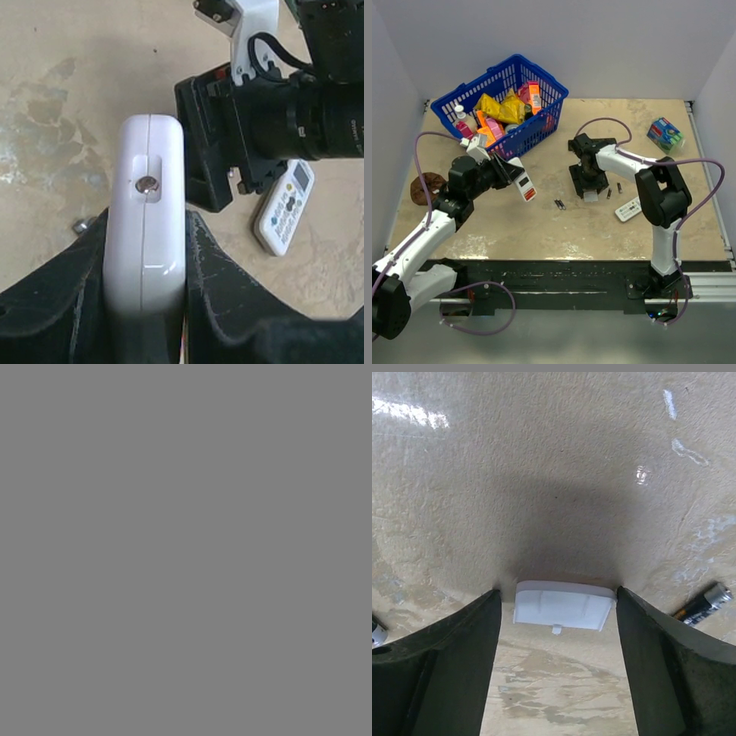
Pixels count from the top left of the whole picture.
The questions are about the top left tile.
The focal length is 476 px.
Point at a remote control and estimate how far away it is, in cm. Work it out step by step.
Location: (146, 208)
Endpoints: (102, 271), (185, 271)
Apparent size = 185 - 102 = 83 px
Physical size ≈ 1.7 cm
Distance from the camera = focal length × physical size / apparent size = 476 × 1.7 / 83 = 9.7 cm
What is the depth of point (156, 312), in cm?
9.7
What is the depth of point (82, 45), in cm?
38.6
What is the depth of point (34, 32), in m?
0.355
